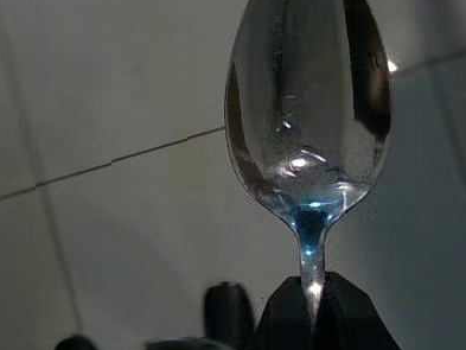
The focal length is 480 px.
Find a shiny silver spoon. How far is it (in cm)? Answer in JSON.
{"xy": [308, 70], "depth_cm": 11.1}
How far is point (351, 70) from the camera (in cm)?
11.1
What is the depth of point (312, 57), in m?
0.111
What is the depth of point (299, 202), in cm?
11.4
